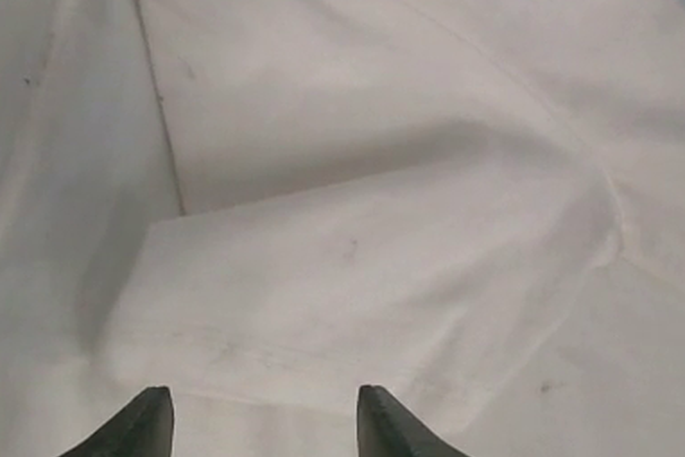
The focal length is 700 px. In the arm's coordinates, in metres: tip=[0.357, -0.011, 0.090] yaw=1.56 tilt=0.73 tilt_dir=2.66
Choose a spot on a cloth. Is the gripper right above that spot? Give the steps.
Cloth: at (277, 147)
Going straight down, the gripper lands at: (174, 328)
Offset right in the picture ≈ 0.032 m
Offset up in the picture ≈ 0.053 m
Picture right, in the arm's axes = (cos(yaw), sin(yaw)) = (cos(1.56), sin(1.56)) = (0.011, 1.000)
Picture up, in the arm's axes = (-sin(yaw), cos(yaw)) = (-1.000, 0.011)
Move = offset right × picture right + offset up × picture up = 0.032 × (0.011, 1.000) + 0.053 × (-1.000, 0.011) = (-0.053, 0.033) m
New position = tip + move = (0.357, -0.011) + (-0.053, 0.033) = (0.304, 0.022) m
Length of the move = √((-0.053)² + 0.033²) = 0.062 m
Lined up (within 0.02 m)? 0.062 ≥ 0.02, so no
